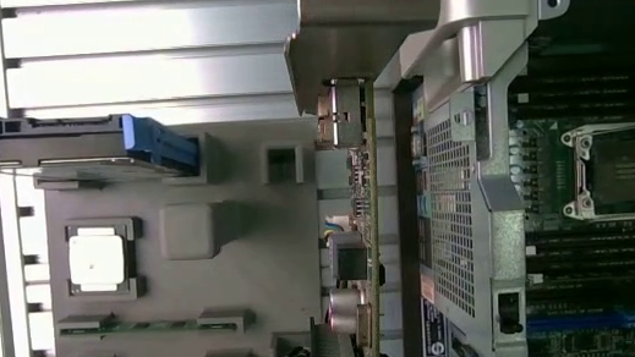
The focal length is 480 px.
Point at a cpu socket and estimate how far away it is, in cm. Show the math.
Location: (627, 164)
Edge pixels: (623, 123), (625, 220)
Size in pixels = sqrt((625 - 623)**2 + (220 - 123)**2) = 97 px
Physical size ~ 7.5 cm
Depth = focal length * physical size / size in pixels = 480 * 7.5 / 97 = 37.1 cm
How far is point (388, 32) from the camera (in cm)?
9.5
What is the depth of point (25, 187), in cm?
39.1
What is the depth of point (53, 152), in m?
0.235
